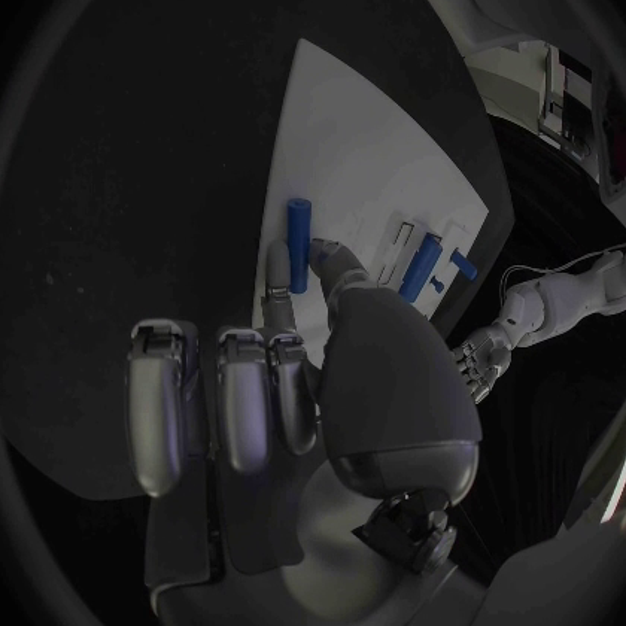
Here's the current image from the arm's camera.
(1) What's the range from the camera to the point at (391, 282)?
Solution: 195 mm.
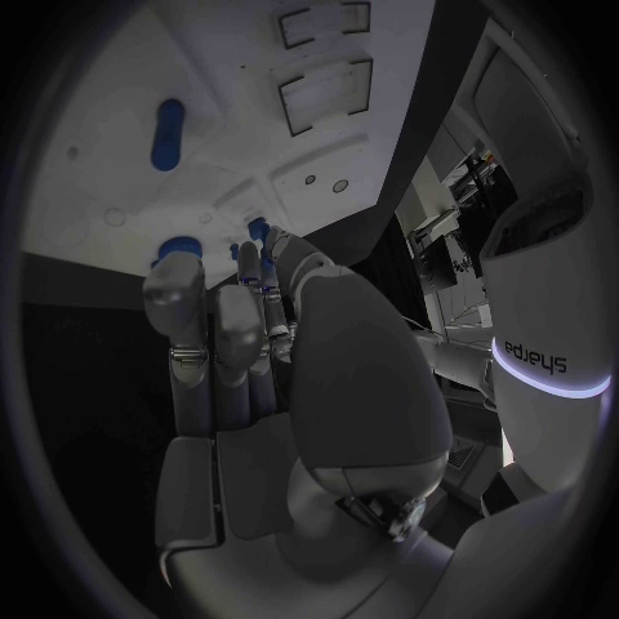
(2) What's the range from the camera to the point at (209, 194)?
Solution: 140 mm.
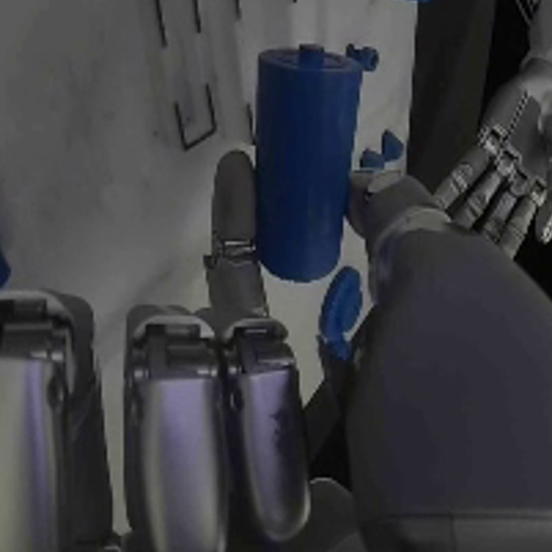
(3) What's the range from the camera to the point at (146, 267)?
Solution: 169 mm.
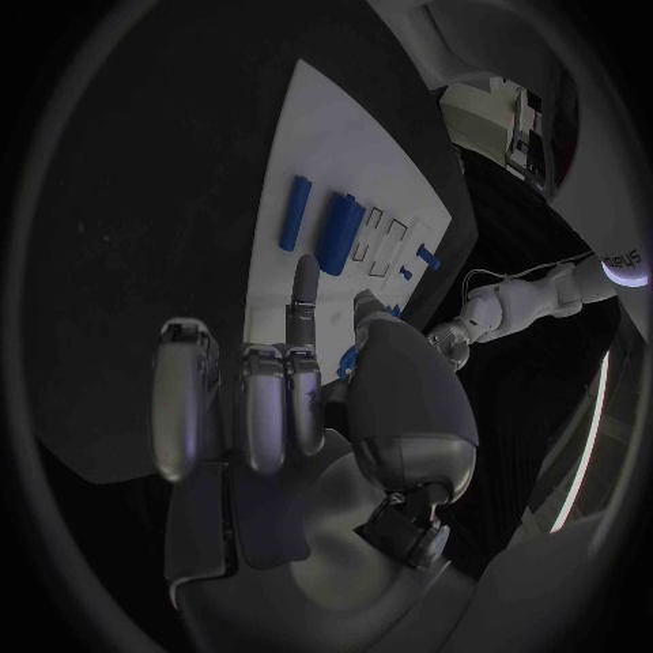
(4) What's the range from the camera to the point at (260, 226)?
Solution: 134 mm.
